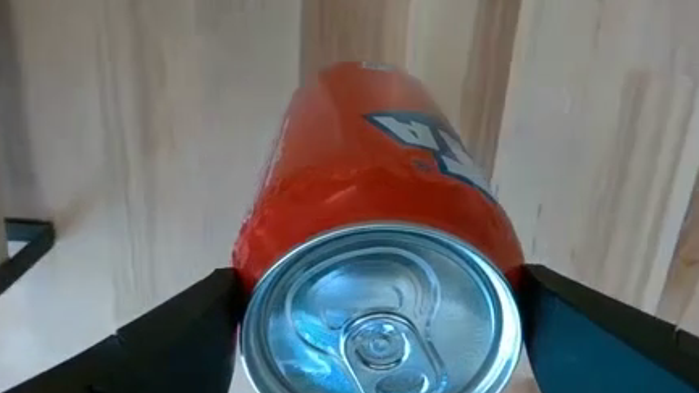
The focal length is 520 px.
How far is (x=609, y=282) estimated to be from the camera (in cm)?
25.0

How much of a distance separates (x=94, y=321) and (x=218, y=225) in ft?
0.29

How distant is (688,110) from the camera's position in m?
0.22

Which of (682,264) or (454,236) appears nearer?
(454,236)

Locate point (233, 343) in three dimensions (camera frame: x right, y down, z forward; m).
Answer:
(-0.022, 0.027, 0.097)

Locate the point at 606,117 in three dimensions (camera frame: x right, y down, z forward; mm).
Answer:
(109, -34, 226)

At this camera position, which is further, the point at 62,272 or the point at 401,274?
the point at 62,272

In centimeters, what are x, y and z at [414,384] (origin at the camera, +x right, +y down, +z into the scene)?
(1.3, 3.7, 10.3)

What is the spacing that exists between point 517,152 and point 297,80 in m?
0.10

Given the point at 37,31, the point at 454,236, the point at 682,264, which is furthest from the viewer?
the point at 682,264

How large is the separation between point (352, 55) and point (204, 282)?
0.15 m

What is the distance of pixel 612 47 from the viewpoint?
0.22m

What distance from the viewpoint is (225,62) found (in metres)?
0.22

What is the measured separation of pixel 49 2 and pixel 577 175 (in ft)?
0.78

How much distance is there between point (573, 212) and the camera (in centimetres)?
24.0

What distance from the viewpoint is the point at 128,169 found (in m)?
0.24

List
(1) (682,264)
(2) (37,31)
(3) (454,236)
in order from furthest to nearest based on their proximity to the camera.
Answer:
(1) (682,264), (2) (37,31), (3) (454,236)

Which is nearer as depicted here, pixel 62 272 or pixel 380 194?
pixel 380 194

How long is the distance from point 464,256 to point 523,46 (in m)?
0.15

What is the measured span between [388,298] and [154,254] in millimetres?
183

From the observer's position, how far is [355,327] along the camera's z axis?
0.325 feet

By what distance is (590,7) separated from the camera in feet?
0.70

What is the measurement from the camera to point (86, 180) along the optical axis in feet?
0.79
